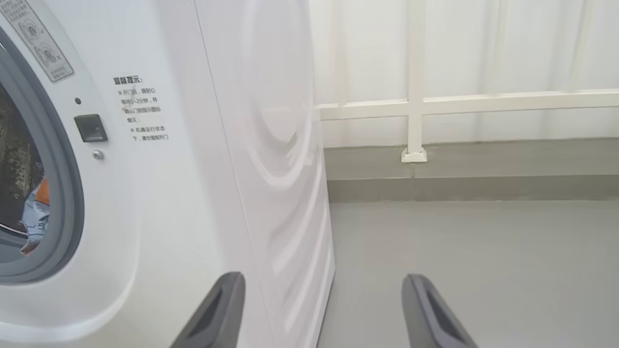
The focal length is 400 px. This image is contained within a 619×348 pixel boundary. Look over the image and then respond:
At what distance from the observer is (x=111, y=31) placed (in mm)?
274

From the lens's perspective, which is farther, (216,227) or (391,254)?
(391,254)

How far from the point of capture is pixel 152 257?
0.343 meters

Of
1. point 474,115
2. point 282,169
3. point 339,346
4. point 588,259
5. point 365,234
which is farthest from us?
point 474,115

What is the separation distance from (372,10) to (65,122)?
934 mm

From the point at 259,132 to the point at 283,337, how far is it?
24.7cm

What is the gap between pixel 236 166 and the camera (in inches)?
14.08

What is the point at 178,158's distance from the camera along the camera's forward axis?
298 mm

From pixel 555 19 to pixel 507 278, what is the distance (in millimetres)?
689

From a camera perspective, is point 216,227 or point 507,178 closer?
point 216,227

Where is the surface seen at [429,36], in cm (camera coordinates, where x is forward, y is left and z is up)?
(112.5, -31.5, 35.1)

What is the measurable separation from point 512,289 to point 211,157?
658 mm

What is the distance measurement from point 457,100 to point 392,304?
0.653 metres

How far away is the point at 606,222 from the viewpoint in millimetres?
878

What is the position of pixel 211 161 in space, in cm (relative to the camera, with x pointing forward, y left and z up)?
(31.6, 7.5, 0.9)

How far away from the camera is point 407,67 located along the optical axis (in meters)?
1.139

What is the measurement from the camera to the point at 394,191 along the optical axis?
1.114 metres

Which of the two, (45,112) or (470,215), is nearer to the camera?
(45,112)

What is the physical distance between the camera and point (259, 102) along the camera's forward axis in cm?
41.2

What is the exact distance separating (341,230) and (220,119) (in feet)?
2.270

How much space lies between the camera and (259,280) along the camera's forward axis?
397 millimetres

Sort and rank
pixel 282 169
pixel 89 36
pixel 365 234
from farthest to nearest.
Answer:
1. pixel 365 234
2. pixel 282 169
3. pixel 89 36

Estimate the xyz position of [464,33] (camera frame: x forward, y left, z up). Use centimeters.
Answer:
(110.7, -40.0, 35.4)
